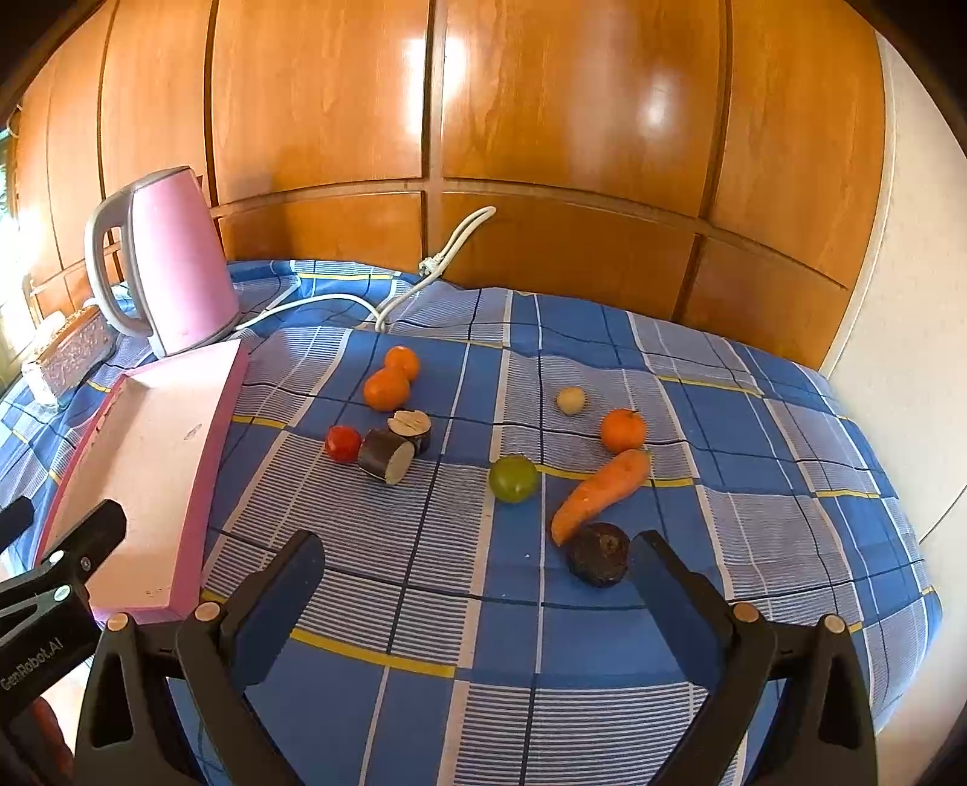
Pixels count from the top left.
<question>Estimate depth: the small orange fruit at pixel (622,427).</question>
<answer>28.0cm</answer>
<question>I'm about to grab the green round fruit at pixel (512,479). How wide is it?</question>
<answer>3.3cm</answer>
